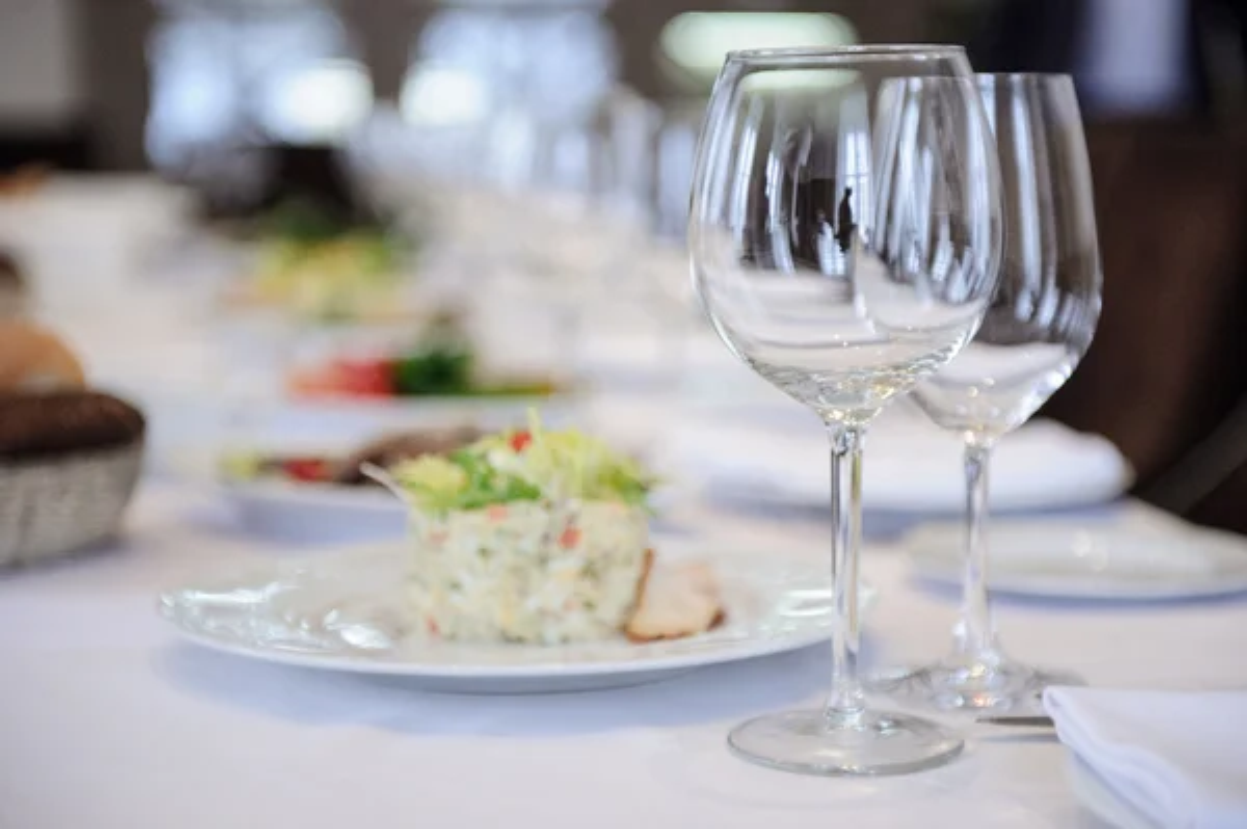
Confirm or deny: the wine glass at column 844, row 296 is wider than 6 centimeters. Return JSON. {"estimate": true}
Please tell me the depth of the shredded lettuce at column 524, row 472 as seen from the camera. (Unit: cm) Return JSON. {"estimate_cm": 102.7}
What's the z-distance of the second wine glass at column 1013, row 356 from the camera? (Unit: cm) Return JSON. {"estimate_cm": 102.3}
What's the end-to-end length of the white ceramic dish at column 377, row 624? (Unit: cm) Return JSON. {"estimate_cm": 24.9}
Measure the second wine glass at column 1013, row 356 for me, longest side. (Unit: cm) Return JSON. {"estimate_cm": 22.3}
